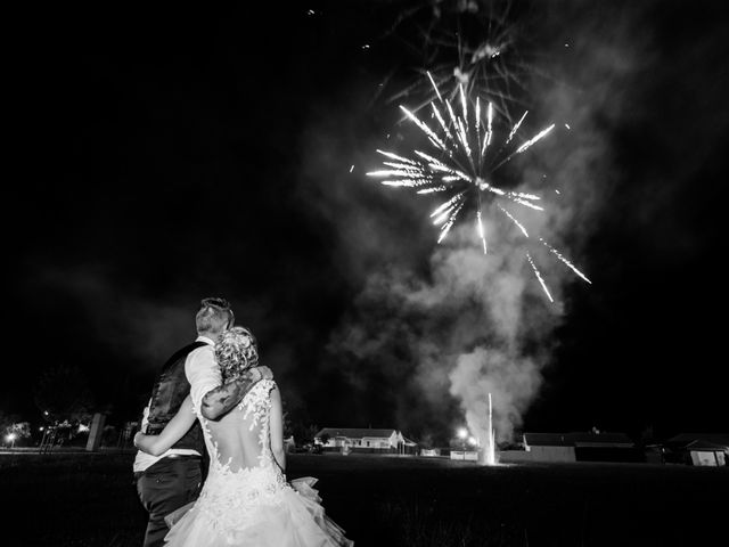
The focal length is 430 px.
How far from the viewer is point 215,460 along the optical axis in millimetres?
3393

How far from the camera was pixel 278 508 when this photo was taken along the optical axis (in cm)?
329

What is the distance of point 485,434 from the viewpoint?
2650 inches

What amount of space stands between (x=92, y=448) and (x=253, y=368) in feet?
126

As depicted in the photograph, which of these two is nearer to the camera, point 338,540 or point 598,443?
point 338,540

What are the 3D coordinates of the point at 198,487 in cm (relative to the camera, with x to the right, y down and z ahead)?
(-152, 196, 394)

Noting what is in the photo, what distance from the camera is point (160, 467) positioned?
3793mm

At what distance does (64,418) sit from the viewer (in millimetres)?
52406

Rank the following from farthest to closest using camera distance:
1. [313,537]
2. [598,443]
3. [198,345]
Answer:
[598,443]
[198,345]
[313,537]

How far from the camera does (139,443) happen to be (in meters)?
3.35

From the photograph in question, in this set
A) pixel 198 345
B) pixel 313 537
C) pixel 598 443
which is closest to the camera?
pixel 313 537

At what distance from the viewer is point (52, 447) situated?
42.5 meters

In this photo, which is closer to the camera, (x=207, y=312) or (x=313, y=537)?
(x=313, y=537)

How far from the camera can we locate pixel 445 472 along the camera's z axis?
80.8 ft

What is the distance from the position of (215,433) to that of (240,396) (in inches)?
16.7

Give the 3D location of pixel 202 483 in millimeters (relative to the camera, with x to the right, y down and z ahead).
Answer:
(-1555, 2013, 4117)

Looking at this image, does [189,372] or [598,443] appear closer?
[189,372]

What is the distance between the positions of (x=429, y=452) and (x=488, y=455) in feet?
99.6

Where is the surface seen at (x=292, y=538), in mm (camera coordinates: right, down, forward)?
(-532, 1948, 3162)

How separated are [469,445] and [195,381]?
8117cm

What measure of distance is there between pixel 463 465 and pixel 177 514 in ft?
117

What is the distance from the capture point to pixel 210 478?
3.40m

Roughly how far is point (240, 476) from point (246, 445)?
0.24m
